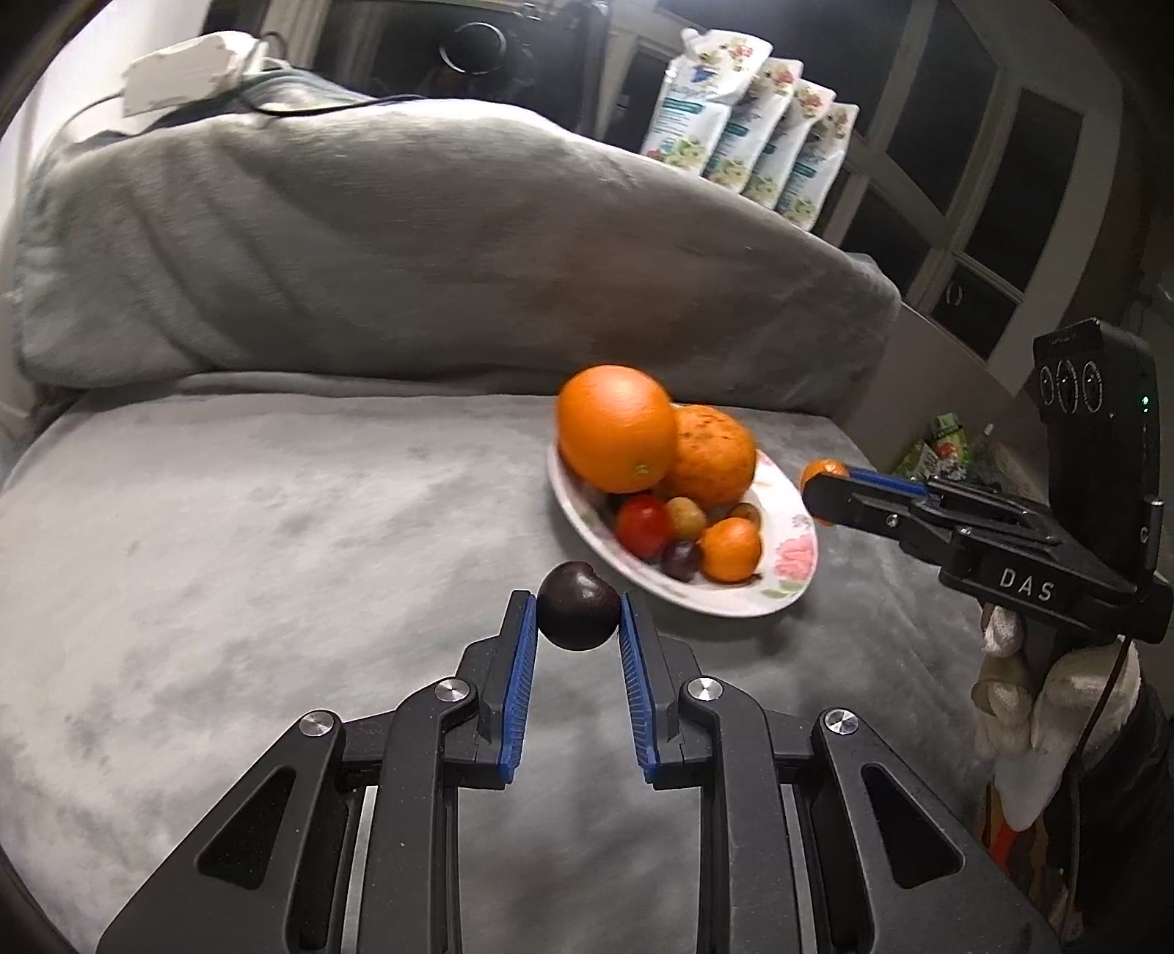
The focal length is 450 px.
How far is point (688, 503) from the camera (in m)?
0.256
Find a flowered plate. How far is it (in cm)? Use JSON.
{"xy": [793, 562], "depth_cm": 25.1}
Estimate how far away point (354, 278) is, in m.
0.228
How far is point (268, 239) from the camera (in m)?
0.187
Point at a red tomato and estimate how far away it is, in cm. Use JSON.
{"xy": [643, 523], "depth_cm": 23.3}
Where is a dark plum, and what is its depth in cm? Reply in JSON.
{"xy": [578, 604], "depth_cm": 11.3}
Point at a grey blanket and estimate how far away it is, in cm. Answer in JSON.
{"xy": [257, 529], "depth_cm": 18.8}
